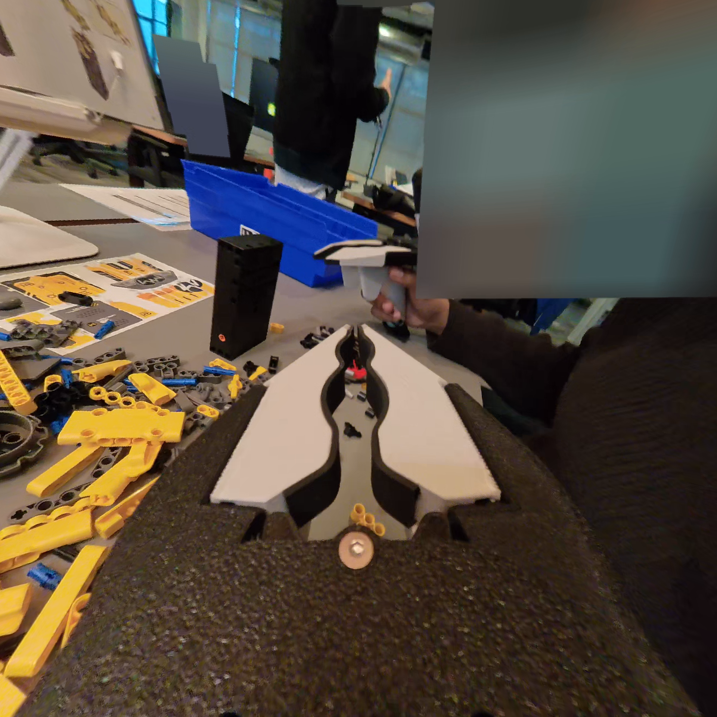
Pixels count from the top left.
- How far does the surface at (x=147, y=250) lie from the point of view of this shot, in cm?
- It's about 41.3 cm away.
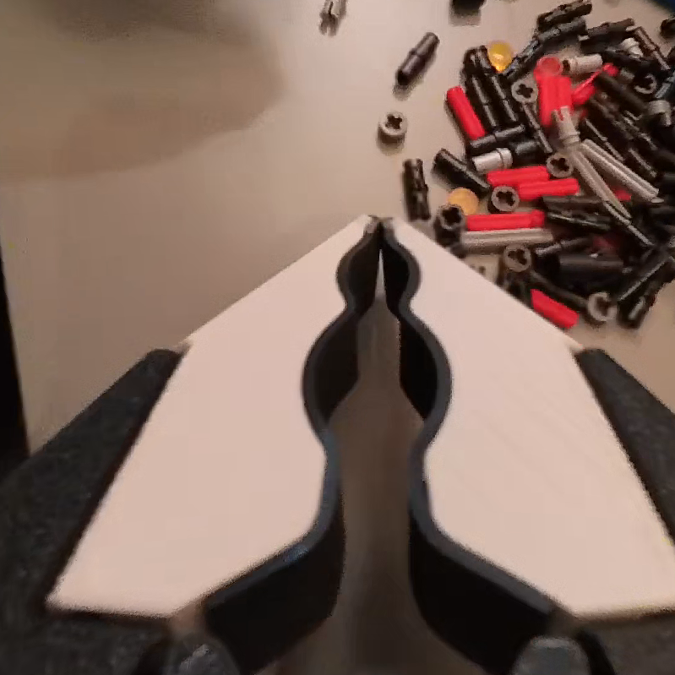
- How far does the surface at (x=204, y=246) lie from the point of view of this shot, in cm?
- It's about 16.4 cm away.
